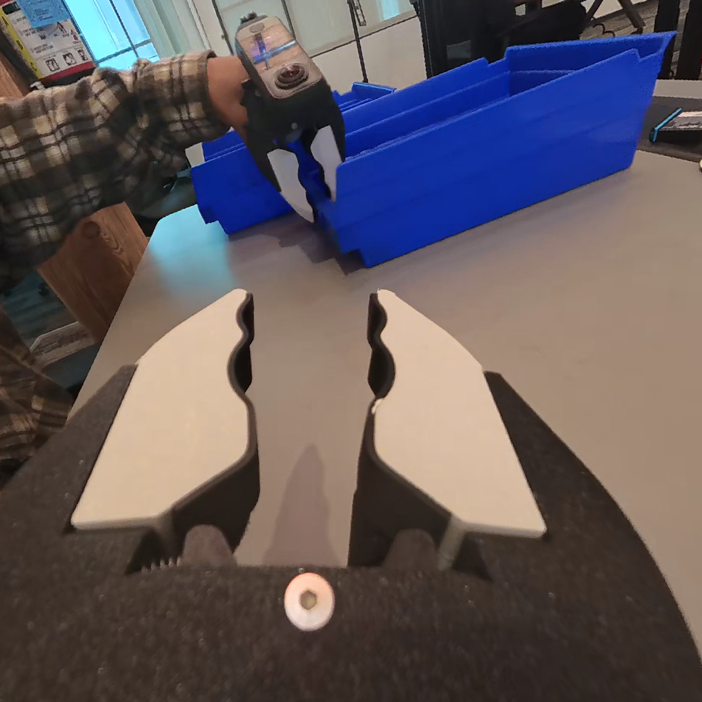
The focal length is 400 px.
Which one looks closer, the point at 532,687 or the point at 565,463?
the point at 532,687

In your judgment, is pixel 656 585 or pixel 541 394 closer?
pixel 656 585

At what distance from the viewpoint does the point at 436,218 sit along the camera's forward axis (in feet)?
1.188

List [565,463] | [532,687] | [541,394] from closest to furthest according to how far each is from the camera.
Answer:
[532,687], [565,463], [541,394]

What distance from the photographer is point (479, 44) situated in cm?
206.6

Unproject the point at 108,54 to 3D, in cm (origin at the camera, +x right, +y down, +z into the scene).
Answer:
(-253.8, -310.9, 374.5)

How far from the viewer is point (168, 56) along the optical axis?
379.9 centimetres

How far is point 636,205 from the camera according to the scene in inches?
13.34

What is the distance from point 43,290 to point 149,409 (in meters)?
3.562

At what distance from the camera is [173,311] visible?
0.416 metres

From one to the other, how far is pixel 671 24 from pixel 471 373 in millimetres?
2883

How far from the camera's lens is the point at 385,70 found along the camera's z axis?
4573 mm

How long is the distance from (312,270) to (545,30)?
8.382ft

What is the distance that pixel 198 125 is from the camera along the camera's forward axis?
0.395 m

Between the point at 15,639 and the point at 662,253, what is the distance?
1.183 feet

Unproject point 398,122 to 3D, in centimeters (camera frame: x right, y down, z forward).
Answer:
(5.8, -28.6, 48.7)

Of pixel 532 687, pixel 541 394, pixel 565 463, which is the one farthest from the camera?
pixel 541 394

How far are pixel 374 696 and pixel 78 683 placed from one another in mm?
31

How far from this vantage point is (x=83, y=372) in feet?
1.558

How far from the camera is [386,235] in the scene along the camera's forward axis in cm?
35.8

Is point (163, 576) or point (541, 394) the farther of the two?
point (541, 394)

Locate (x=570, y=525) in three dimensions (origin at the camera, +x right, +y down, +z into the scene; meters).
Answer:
(0.034, 0.027, 0.068)

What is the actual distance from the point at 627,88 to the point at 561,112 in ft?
0.183
